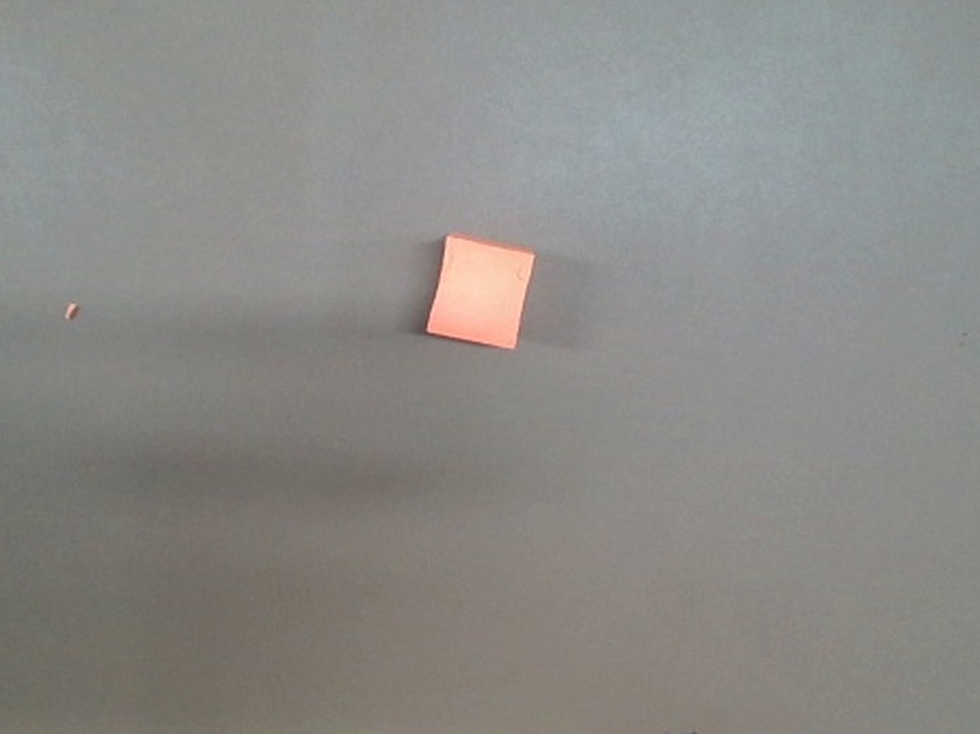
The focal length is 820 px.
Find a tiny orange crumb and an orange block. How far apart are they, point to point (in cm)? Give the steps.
Tiny orange crumb: pixel (74, 313), depth ≈ 59.9 cm
Orange block: pixel (483, 292), depth ≈ 53.4 cm
Offset across the image ≈ 30.1 cm
Depth offset = 59.9 − 53.4 = 6.5 cm
Distance = √(offset across the image² + depth offset²) = √(30.1² + 6.5²) = 30.8 cm
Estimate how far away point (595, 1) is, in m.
0.527
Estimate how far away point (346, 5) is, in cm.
53.4
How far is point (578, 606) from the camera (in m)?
0.649
